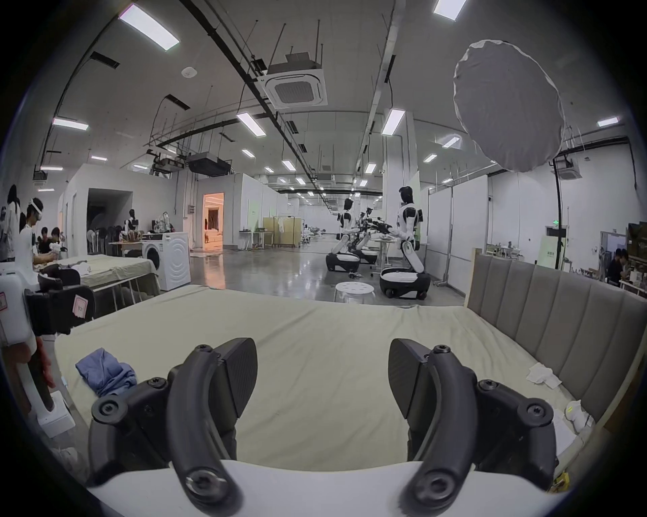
direct distance the point at (x=280, y=94)–the green-sheeted bed at (x=315, y=335) ... 12 feet.
direct distance the point at (x=408, y=260)–the point at (x=317, y=99) ... 10 feet.
direct distance the point at (x=355, y=148)–the point at (x=245, y=224) ... 19 feet.
direct distance the point at (x=332, y=265)–the point at (x=281, y=191) ... 19 feet.
depth reading for the point at (x=280, y=94) ... 8 feet.
